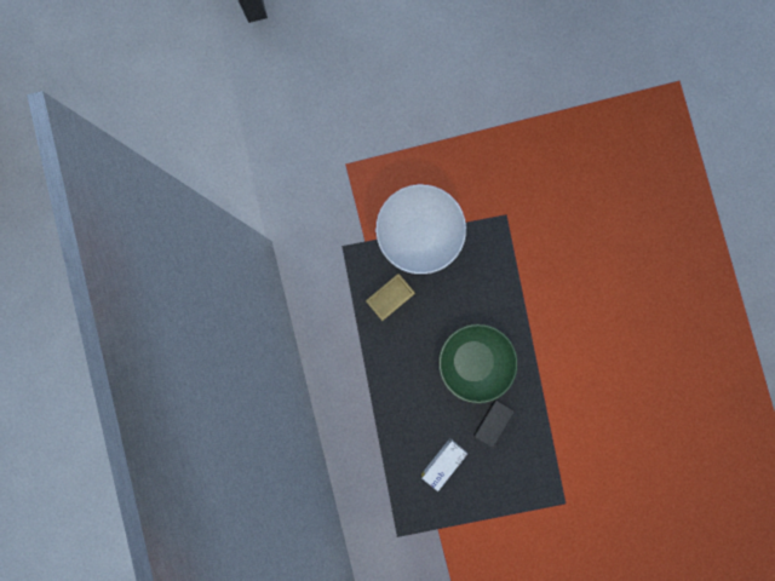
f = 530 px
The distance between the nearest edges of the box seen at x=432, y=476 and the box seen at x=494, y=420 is 3.8cm.
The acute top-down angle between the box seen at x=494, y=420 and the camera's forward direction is 31°.
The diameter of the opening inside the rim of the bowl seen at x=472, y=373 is 16.2cm.
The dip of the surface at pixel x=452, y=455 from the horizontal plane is 1°.
